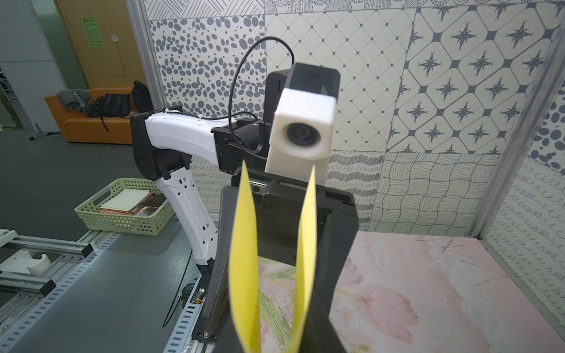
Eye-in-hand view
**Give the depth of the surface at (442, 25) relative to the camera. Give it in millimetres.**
508 mm.

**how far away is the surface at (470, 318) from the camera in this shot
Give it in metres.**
0.53 m.

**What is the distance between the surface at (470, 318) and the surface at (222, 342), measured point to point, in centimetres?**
69 cm.

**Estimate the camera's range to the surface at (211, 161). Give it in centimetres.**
31 cm.

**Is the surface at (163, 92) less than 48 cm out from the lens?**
Nope.

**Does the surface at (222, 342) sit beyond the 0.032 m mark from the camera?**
Yep.

